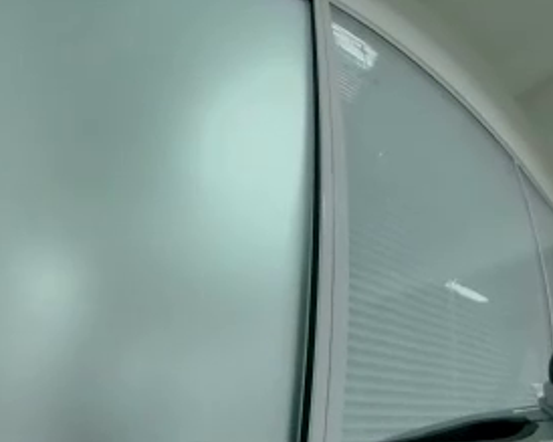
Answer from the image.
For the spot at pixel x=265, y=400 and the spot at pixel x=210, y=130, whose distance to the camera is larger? spot at pixel x=210, y=130
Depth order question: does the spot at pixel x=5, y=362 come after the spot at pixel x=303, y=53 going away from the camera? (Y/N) N
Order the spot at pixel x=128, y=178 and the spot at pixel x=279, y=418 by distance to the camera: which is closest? spot at pixel x=279, y=418
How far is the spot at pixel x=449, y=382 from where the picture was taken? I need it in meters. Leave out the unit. 0.540
